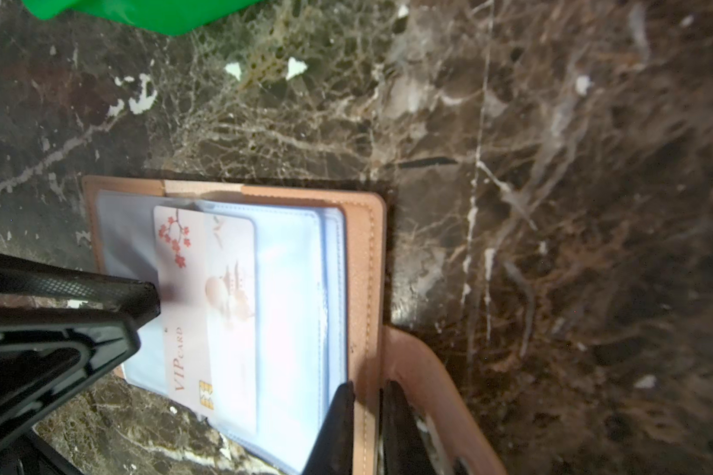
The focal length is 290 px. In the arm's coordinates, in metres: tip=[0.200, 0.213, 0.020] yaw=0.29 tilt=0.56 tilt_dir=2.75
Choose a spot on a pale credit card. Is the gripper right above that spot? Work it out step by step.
Pale credit card: at (203, 244)
Spot straight below the gripper: (366, 394)
Offset right in the picture ≈ -0.068 m
Offset up in the picture ≈ 0.043 m
Picture right, in the arm's axes = (cos(yaw), sin(yaw)) = (cos(0.29), sin(0.29)) = (0.958, 0.286)
Picture up, in the arm's axes = (-sin(yaw), cos(yaw)) = (-0.286, 0.958)
Move = offset right · picture right + offset up · picture up = -0.068 · (0.958, 0.286) + 0.043 · (-0.286, 0.958) = (-0.077, 0.022) m
Target = tip + move = (0.200, 0.213) + (-0.077, 0.022) = (0.123, 0.235) m
Distance to move = √((-0.077)² + 0.022²) = 0.080 m
Lined up (within 0.02 m)? 0.080 ≥ 0.02, so no
